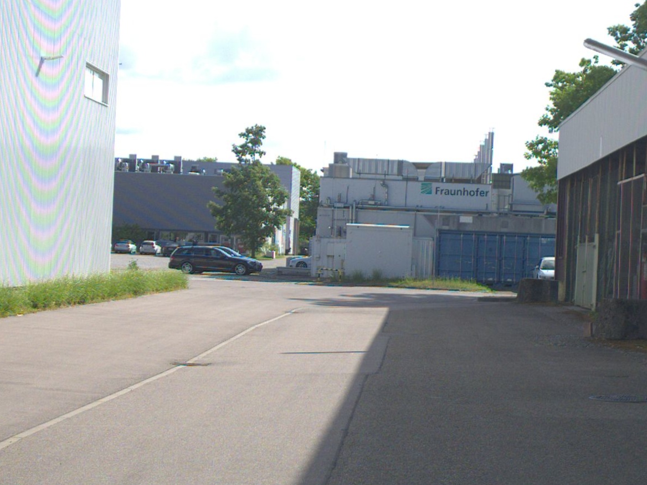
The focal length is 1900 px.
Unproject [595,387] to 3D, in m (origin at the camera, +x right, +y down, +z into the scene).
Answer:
(3.10, 1.64, 21.69)

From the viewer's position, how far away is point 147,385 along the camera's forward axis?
21.3 meters

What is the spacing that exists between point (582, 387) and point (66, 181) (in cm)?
3092

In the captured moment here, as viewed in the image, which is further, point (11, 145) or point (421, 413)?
point (11, 145)

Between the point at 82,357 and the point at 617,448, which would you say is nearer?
the point at 617,448

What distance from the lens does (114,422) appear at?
54.5 feet

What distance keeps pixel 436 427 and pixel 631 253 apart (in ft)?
98.6

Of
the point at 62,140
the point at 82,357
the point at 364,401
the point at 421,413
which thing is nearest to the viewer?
the point at 421,413

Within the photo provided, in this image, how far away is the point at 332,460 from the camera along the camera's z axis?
1374 centimetres

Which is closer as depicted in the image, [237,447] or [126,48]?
[237,447]

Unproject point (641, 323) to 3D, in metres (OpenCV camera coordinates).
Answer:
(5.62, 1.43, 33.68)

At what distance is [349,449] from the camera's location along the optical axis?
14460 millimetres

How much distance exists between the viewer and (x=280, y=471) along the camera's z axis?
13.0m

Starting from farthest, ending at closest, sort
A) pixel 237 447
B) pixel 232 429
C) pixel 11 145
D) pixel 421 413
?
pixel 11 145, pixel 421 413, pixel 232 429, pixel 237 447

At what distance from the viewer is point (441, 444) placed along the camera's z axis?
48.9ft

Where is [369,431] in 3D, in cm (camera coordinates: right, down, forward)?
(39, 157, 1595)

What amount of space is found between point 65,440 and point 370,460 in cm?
260

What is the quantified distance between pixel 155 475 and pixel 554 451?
136 inches

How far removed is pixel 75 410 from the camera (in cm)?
1768

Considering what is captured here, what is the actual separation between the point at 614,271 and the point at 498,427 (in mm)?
34387

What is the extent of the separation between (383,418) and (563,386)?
500cm

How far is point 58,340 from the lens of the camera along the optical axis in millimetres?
28255

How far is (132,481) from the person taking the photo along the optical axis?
40.6ft
